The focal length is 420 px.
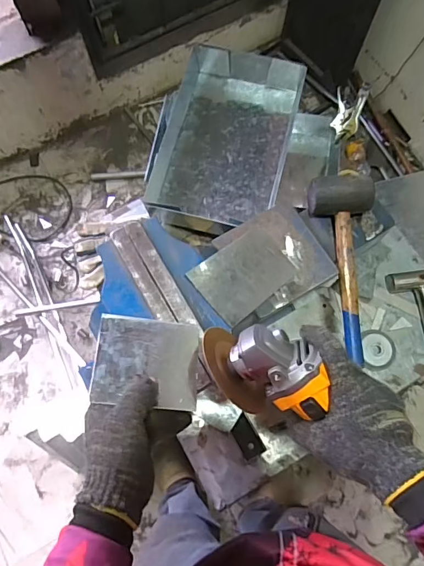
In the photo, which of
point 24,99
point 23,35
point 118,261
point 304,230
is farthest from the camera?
point 24,99

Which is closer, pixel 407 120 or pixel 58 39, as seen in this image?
pixel 58 39

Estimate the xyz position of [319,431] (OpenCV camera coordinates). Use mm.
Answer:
(107, 147, 421)

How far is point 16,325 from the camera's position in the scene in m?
1.36

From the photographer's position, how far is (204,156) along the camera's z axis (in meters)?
0.85

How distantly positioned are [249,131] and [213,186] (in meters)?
0.15

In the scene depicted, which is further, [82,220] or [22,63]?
[82,220]

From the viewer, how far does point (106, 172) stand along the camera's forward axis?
1.52m

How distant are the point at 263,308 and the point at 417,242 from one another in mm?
1005

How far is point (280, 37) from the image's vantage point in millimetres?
1602

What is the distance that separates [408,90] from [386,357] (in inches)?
41.35

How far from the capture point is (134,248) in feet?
1.95

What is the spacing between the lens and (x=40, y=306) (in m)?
1.24

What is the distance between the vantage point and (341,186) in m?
0.66

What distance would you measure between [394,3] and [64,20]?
0.98 meters

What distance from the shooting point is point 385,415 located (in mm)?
407

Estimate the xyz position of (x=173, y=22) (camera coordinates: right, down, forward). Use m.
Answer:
(-0.133, -0.897, 1.455)

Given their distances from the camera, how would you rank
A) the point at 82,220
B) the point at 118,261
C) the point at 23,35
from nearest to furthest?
the point at 118,261 → the point at 23,35 → the point at 82,220

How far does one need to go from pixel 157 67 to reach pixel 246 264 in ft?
3.83

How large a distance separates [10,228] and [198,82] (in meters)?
0.88

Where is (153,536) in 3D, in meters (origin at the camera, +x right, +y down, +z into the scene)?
(-0.107, 0.461, 0.771)

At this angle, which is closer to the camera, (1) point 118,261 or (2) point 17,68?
(1) point 118,261

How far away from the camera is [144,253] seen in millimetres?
592
